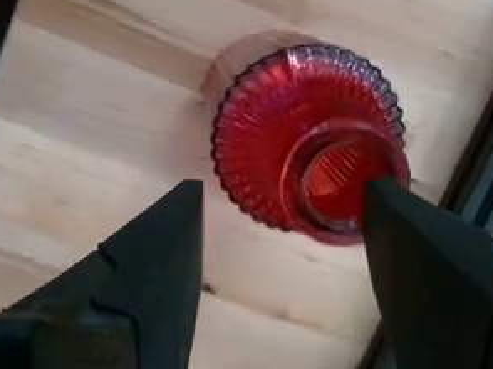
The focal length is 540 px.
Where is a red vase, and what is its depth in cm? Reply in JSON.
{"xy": [311, 141], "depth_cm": 12.5}
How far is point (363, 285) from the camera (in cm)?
26.9
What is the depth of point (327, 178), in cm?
12.3
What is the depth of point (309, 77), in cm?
13.9
